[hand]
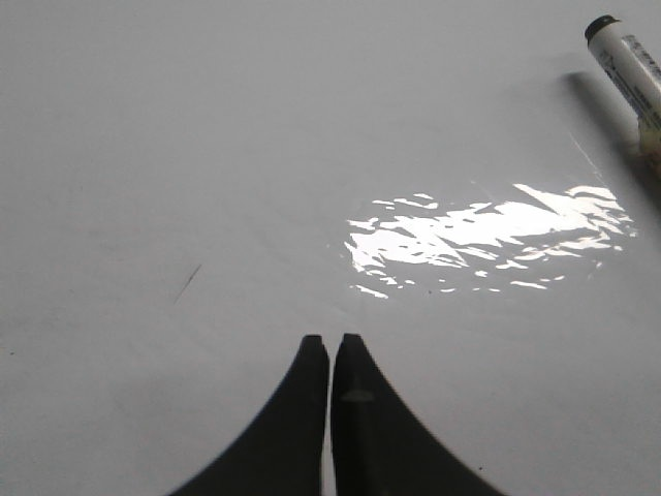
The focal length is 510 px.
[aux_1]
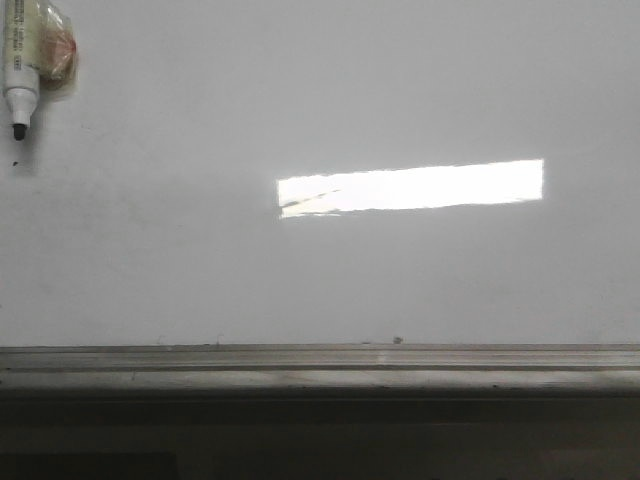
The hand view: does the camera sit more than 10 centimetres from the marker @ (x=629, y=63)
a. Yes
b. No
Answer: a
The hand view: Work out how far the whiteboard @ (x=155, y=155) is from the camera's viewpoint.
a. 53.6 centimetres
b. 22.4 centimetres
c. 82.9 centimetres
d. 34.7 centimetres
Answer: b
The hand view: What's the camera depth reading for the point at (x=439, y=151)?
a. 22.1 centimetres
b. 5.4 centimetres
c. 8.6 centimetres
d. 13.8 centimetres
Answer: a
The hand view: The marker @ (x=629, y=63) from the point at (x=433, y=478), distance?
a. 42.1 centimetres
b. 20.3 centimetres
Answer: b
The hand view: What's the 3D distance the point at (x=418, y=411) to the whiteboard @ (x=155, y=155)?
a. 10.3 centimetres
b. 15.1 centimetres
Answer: b
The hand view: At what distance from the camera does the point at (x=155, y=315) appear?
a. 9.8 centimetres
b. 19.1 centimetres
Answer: b
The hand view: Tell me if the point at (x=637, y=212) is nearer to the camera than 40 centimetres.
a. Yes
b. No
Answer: a
